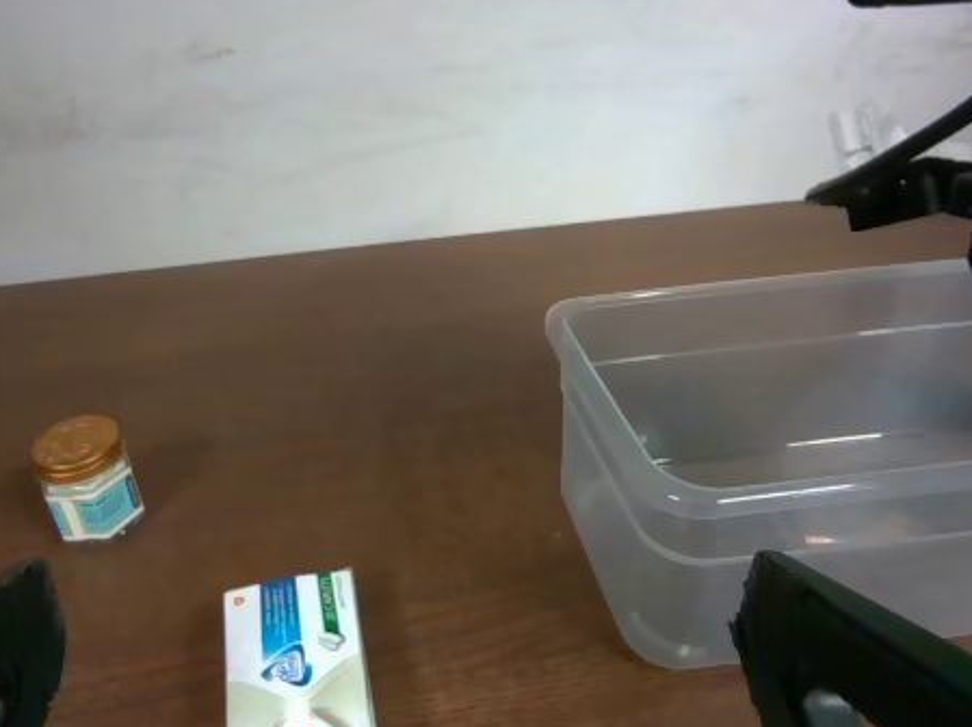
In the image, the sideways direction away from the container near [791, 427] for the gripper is left.
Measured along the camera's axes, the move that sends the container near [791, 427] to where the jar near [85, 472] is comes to 33.6 cm left, 1.7 cm down and 2.9 cm back.
